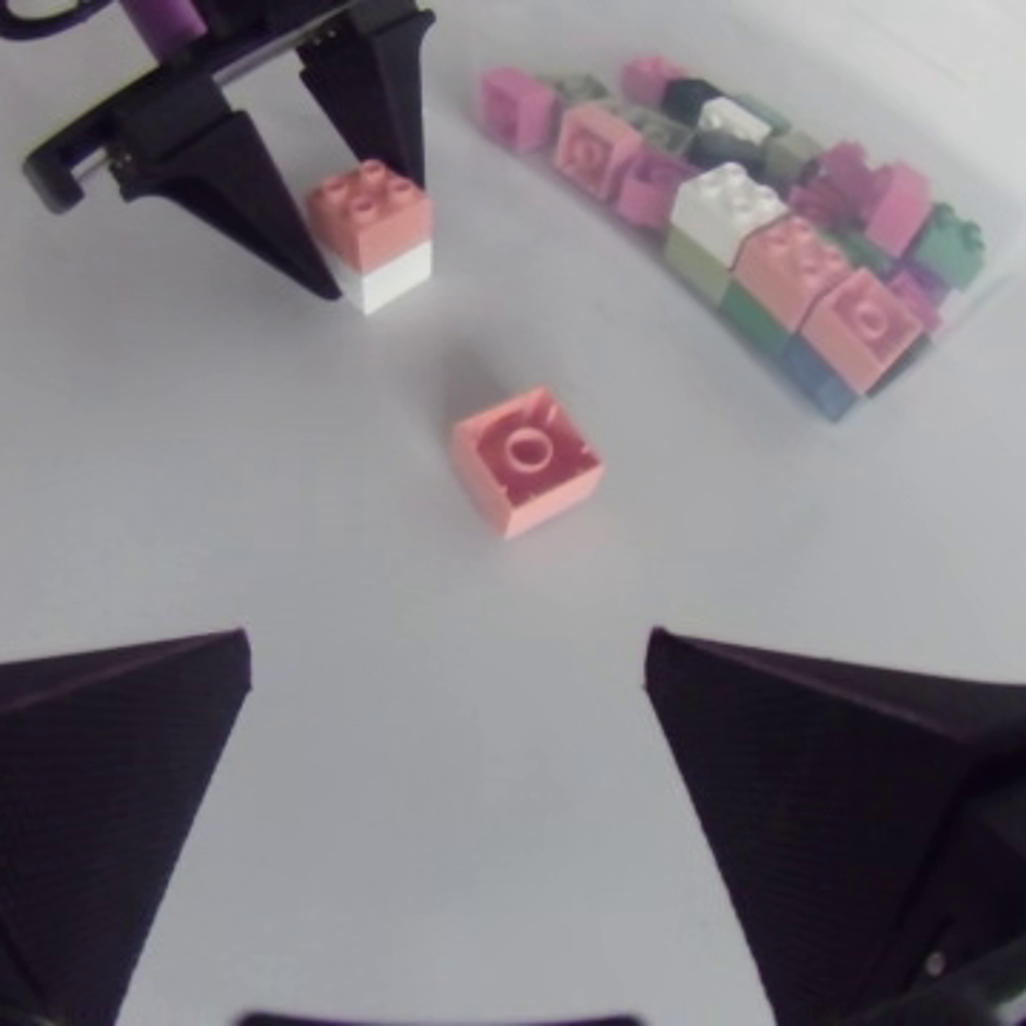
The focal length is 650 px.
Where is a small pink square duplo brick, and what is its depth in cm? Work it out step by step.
Position in the image: (528, 468)
Opposite edges: (467, 489), (579, 433)
Span in the image = √((579 - 467)² + (489 - 433)²) = 125 px
Real span ≈ 3.6 cm
Depth = focal length × real span / span in the image = 650 × 3.6 / 125 = 18.7 cm
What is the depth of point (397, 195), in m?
0.200
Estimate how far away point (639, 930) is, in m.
0.138
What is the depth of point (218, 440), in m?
0.201
